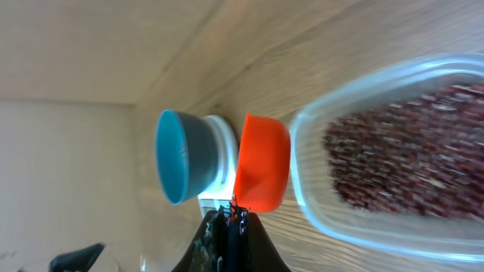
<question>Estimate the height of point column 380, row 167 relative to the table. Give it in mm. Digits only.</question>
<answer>34</answer>
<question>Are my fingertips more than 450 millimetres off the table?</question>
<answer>no</answer>
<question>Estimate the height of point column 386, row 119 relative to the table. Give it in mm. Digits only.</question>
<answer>31</answer>
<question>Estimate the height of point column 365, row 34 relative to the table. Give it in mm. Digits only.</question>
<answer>0</answer>
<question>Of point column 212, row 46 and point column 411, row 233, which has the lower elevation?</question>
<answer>point column 212, row 46</answer>
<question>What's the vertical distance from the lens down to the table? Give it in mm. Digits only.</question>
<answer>243</answer>
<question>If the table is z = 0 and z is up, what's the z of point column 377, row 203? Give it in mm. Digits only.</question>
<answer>34</answer>
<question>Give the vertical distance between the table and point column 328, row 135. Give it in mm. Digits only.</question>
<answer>39</answer>
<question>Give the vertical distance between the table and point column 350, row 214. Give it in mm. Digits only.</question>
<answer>37</answer>
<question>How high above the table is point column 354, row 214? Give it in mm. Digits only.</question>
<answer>37</answer>
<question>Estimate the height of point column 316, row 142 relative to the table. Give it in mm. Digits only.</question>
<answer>49</answer>
